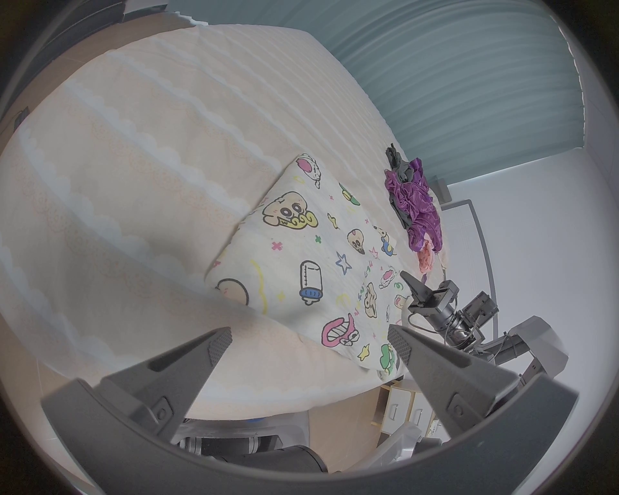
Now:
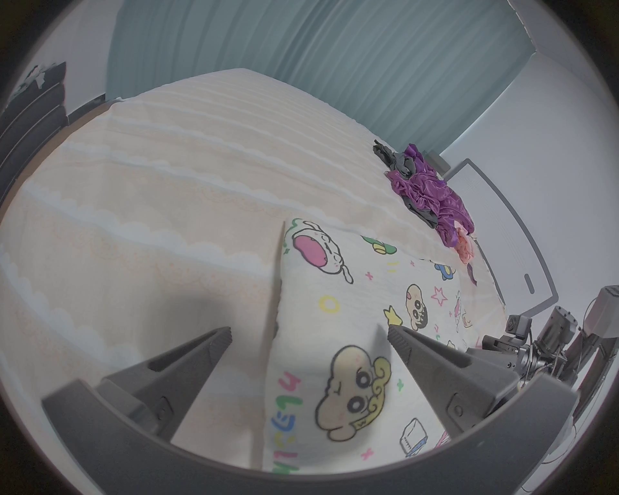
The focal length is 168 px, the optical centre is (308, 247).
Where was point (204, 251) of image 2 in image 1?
[253, 147]
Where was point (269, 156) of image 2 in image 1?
[303, 116]
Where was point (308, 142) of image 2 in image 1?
[334, 119]
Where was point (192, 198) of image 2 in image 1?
[252, 118]
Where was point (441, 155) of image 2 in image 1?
[448, 186]
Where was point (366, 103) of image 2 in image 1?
[402, 111]
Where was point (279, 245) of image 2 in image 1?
[292, 165]
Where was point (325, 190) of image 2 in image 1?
[331, 154]
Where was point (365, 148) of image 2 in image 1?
[379, 145]
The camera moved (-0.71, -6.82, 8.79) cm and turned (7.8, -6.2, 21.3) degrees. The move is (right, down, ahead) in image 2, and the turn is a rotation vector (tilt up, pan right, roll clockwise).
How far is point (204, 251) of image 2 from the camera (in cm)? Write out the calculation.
Match in image 1: (253, 147)
Lens distortion: too large to triangulate
Depth ≈ 10.5 cm
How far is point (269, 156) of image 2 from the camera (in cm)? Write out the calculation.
Match in image 1: (303, 116)
Lens distortion: too large to triangulate
Depth ≈ 20.5 cm
